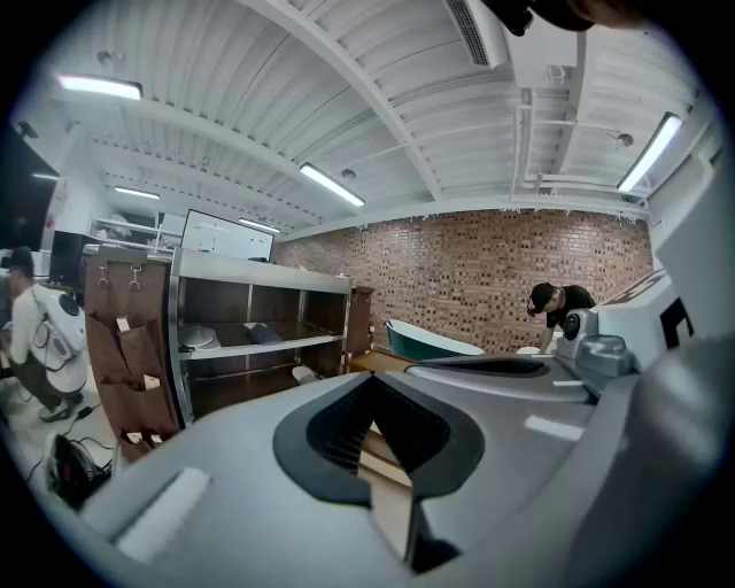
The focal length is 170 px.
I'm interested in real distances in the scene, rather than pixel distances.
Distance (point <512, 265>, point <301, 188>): 380 centimeters
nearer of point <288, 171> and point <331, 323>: point <331, 323>
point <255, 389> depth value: 72 centimeters
